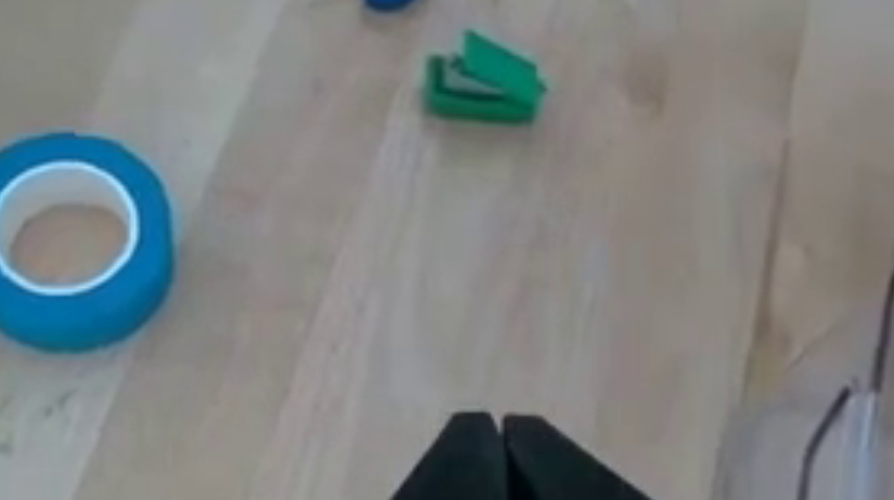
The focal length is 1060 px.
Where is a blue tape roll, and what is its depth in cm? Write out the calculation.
Pixel: (56, 170)
Opposite edges: (63, 134), (63, 349)
Size in pixels = 349 − 134 = 215 px
True size ≈ 6.4 cm
Distance from the camera = focal length × true size / size in pixels = 1060 × 6.4 / 215 = 31.6 cm
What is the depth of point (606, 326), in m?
0.345
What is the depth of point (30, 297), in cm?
29.4
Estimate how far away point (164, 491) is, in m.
0.303
